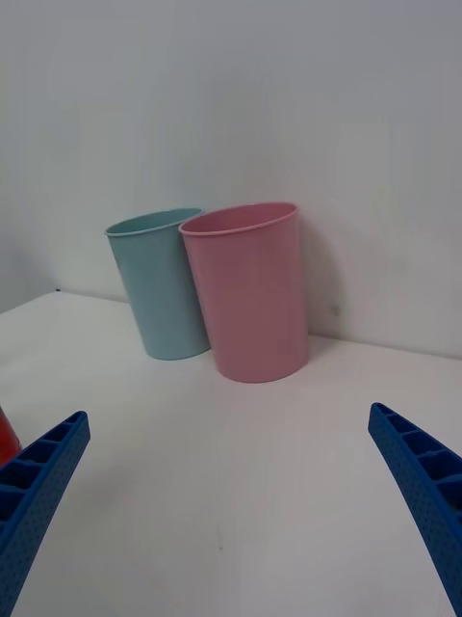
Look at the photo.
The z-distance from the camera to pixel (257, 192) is 58.8 centimetres.
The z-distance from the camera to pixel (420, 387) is 46.7 centimetres.
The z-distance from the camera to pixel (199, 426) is 47.4 centimetres.
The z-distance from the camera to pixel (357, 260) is 53.8 centimetres.
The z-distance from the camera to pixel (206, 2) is 50.8 centimetres.
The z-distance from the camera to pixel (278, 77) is 49.4 centimetres.
